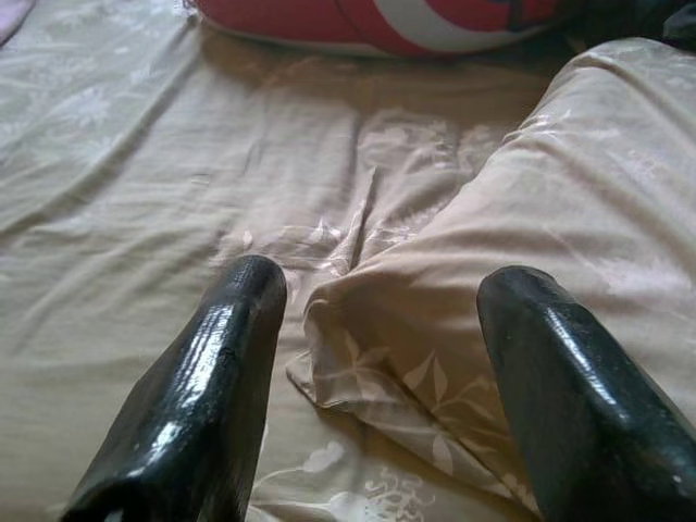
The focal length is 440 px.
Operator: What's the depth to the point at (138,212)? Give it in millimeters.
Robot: 461mm
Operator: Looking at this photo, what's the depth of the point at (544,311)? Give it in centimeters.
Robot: 7.7cm
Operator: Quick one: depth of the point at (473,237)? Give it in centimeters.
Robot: 31.8cm
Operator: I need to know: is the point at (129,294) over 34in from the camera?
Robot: no
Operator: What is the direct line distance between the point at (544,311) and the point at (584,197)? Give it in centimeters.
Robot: 32.2cm
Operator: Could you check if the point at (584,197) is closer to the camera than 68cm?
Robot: yes
